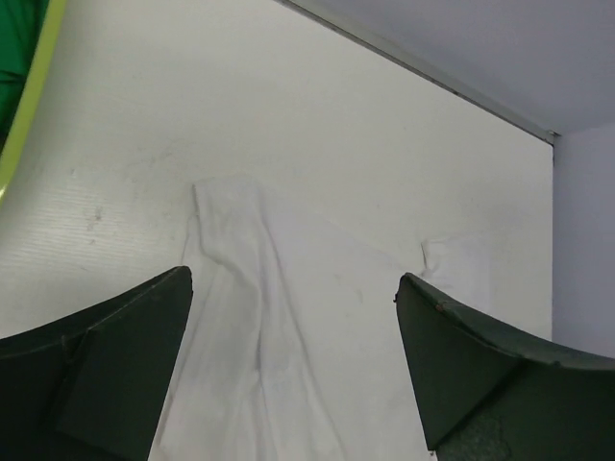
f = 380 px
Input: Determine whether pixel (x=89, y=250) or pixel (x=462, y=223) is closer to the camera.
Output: Pixel (x=89, y=250).
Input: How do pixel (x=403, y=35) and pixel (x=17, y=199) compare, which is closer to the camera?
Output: Pixel (x=17, y=199).
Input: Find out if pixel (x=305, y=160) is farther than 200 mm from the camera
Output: Yes.
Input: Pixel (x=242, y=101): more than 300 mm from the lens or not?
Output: Yes.
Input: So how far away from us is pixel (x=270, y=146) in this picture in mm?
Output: Roughly 423 mm.
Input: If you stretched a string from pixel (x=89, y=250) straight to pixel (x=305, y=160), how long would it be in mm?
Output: Roughly 244 mm.
